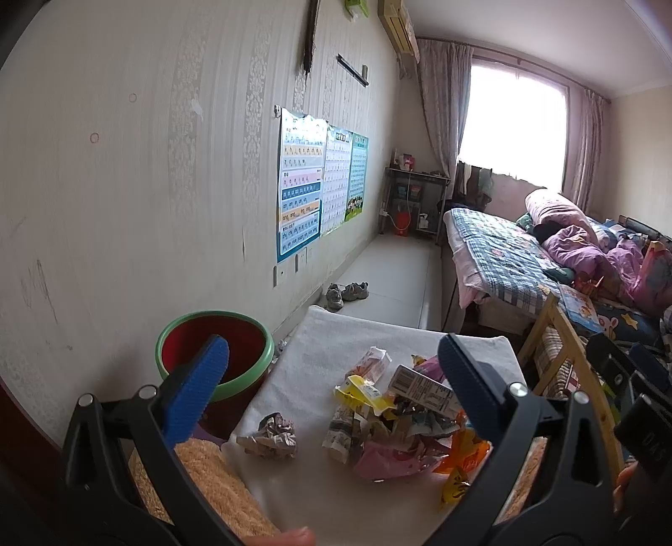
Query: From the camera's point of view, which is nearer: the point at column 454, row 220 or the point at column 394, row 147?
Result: the point at column 454, row 220
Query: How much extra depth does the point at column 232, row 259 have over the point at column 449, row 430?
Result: 48.3 cm
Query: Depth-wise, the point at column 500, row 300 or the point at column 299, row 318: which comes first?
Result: the point at column 500, row 300
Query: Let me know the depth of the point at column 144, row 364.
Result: 47.3 cm
